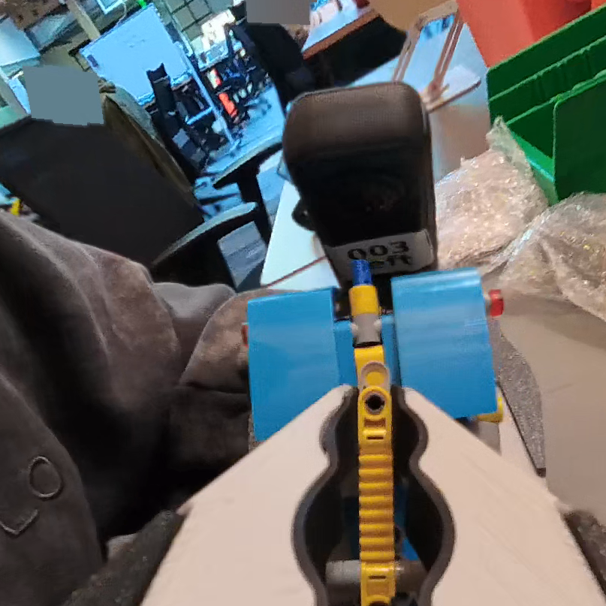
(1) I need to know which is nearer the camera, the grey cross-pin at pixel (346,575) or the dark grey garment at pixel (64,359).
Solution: The grey cross-pin.
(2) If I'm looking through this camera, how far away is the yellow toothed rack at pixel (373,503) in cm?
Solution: 12.3 cm.
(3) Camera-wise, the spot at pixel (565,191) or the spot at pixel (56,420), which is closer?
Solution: The spot at pixel (56,420).
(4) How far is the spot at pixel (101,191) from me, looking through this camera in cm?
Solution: 144.2 cm.
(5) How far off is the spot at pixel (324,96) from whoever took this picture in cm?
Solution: 20.2 cm.
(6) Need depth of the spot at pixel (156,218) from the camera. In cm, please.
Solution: 153.3 cm.
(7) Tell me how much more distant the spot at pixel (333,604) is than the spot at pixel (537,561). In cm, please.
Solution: 4.9 cm.
